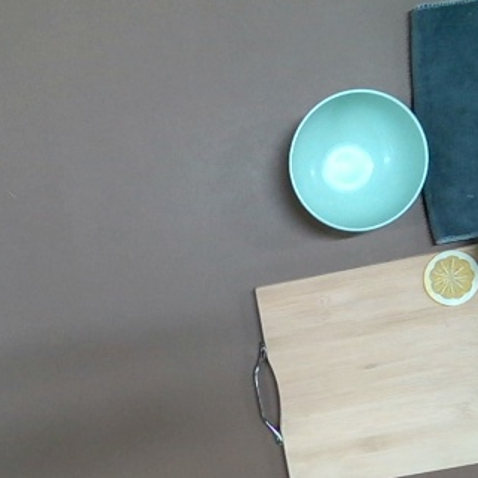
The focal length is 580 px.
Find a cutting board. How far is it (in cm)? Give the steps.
Position in the image: (386, 371)
Edge pixels: (408, 258), (441, 468)
Size in pixels = √((441 − 408)² + (468 − 258)²) = 213 px
Physical size ≈ 23.5 cm
Distance = focal length × physical size ÷ size in pixels = 580 × 23.5 ÷ 213 = 64.0 cm
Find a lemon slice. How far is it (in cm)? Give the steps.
Position in the image: (453, 274)
Edge pixels: (452, 250), (452, 304)
Size in pixels = 304 − 250 = 54 px
Physical size ≈ 5.6 cm
Distance = focal length × physical size ÷ size in pixels = 580 × 5.6 ÷ 54 = 60.1 cm
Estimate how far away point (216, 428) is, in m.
0.644
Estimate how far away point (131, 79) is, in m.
0.596
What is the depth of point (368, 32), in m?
0.582
